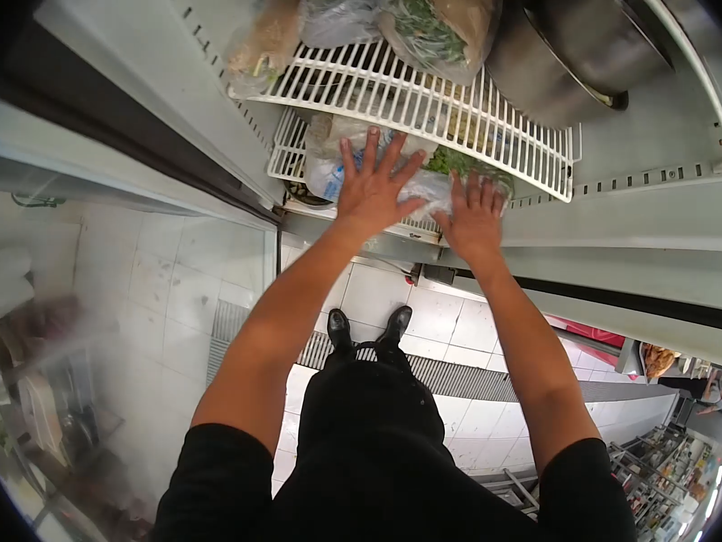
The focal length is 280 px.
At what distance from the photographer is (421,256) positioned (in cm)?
88.2

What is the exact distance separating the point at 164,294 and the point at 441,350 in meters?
1.55

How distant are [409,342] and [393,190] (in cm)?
107.9

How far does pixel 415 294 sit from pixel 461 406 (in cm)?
78.5

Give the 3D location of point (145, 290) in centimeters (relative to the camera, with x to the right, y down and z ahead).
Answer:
(-121.8, 10.8, 120.8)

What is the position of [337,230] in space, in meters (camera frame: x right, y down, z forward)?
(-0.033, -0.057, 0.385)

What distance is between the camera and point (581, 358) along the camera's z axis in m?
1.62

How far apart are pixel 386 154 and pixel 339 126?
0.08 metres

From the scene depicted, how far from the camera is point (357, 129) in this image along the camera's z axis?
0.36 metres

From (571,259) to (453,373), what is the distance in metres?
1.25

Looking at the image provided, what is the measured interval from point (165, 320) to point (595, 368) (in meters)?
3.19

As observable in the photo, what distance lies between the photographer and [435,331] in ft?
4.55

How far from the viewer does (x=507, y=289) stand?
1.162 feet

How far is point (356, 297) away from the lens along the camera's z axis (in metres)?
1.32

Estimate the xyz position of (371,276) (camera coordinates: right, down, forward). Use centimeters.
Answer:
(4.8, 2.8, 132.5)

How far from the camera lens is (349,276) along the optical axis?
1319mm

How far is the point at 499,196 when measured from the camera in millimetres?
446

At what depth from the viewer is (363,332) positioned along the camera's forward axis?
1.32m
